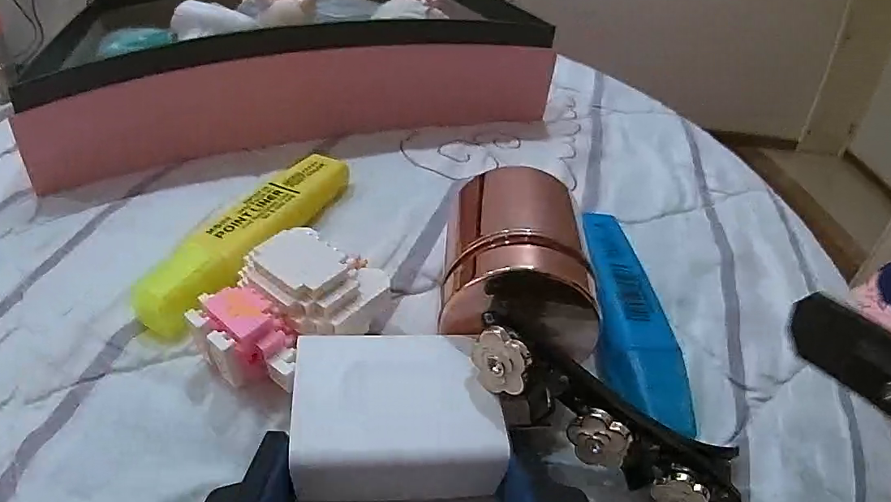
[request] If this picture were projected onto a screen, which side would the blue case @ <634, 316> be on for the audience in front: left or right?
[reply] right
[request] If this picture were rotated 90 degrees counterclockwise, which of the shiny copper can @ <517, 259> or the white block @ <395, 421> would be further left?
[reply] the shiny copper can
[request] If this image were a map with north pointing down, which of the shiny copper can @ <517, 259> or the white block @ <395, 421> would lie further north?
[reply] the white block
